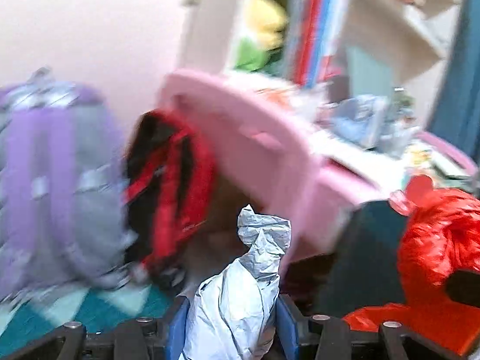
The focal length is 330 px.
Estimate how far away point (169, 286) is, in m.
0.67
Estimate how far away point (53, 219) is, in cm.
55.4
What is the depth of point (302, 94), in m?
0.73
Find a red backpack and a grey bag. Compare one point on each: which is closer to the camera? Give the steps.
Red backpack: pixel (169, 158), depth ~ 63.8 cm
Grey bag: pixel (45, 183), depth ~ 53.9 cm
Depths: 53.9 < 63.8
Answer: grey bag
